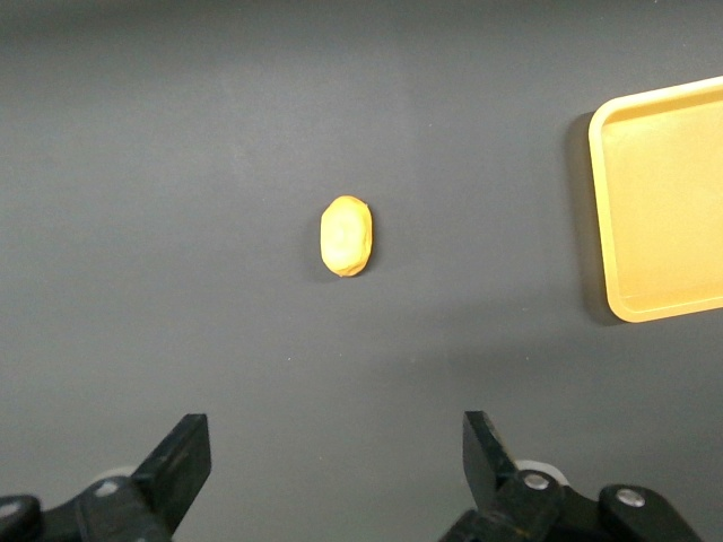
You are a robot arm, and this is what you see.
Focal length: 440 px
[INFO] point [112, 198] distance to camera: 54 cm.
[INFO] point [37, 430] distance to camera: 59 cm.
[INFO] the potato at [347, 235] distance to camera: 50 cm.
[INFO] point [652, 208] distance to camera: 53 cm.
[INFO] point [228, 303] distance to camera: 56 cm.
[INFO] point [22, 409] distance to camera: 59 cm.
